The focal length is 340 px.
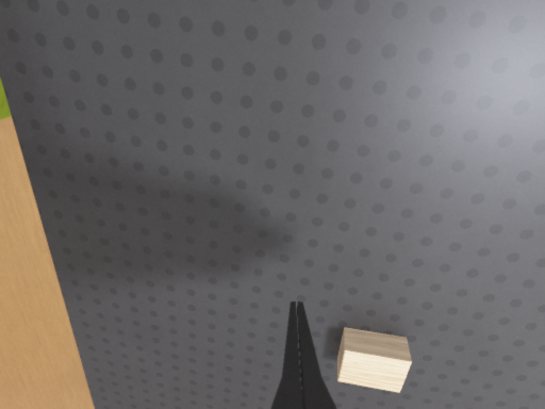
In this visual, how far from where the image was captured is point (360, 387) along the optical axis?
0.256 metres

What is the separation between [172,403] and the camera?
31.3cm

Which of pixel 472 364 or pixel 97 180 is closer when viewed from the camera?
pixel 97 180

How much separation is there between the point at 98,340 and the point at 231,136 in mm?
223

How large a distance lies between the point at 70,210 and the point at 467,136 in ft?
0.767

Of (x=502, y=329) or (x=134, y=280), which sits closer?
(x=502, y=329)

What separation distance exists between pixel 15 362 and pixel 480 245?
7.364 feet

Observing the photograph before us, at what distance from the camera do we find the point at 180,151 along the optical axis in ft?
0.608

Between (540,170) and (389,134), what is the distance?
0.237 ft

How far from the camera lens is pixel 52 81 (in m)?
0.178

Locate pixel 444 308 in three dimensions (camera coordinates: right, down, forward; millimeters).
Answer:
(106, 64, 207)

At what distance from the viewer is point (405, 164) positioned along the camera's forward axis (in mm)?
168

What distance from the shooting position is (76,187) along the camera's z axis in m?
0.210

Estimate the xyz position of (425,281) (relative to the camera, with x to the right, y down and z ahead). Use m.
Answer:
(0.091, 0.046, 0.200)

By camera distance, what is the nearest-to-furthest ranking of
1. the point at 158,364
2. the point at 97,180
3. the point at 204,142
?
the point at 204,142, the point at 97,180, the point at 158,364

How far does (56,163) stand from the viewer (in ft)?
0.667

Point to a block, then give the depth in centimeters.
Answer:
[373, 359], 21.1 centimeters

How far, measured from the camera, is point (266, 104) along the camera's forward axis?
0.542 feet
